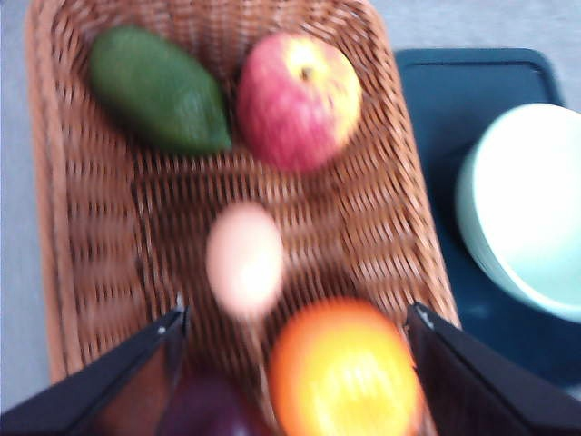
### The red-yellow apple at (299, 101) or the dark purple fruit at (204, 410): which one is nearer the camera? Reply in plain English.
Of the red-yellow apple at (299, 101) and the dark purple fruit at (204, 410), the shallower in depth is the dark purple fruit.

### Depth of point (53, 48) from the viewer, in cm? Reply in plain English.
The range from the camera to point (53, 48) is 20.7 cm.

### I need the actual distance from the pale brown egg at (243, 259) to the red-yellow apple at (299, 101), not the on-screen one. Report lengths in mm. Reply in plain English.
In the real scene, the pale brown egg at (243, 259) and the red-yellow apple at (299, 101) are separated by 87 mm, point to point.

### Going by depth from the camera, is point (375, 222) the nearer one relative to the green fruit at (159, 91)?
No

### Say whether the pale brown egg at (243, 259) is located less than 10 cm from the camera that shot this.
No

